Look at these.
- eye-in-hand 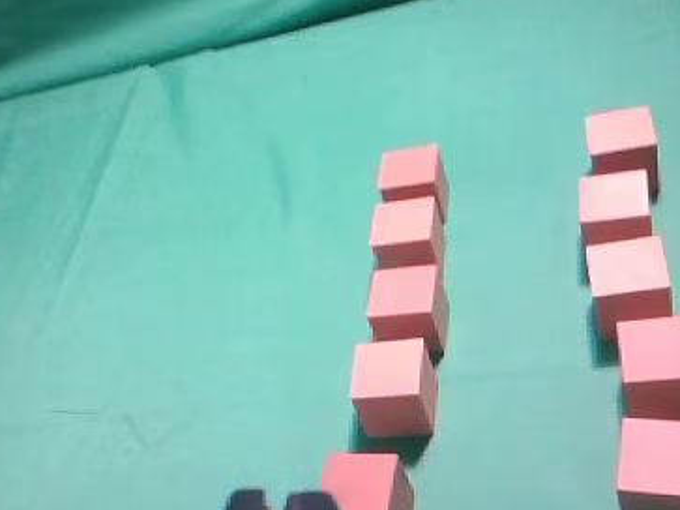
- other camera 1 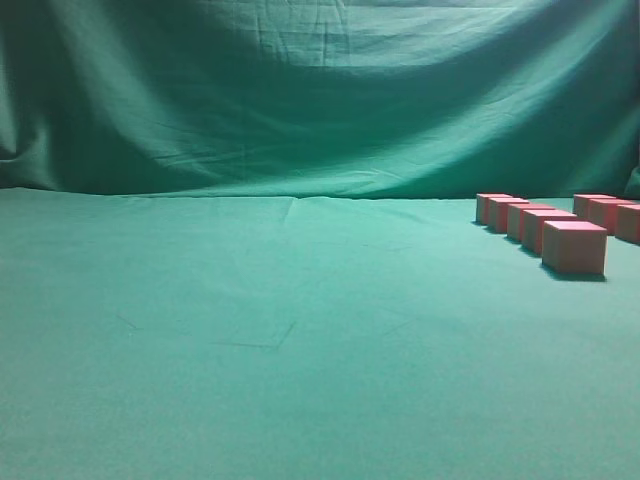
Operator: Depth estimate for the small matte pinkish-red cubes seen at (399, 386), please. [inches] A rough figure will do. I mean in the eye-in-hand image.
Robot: It's about 15 inches away.
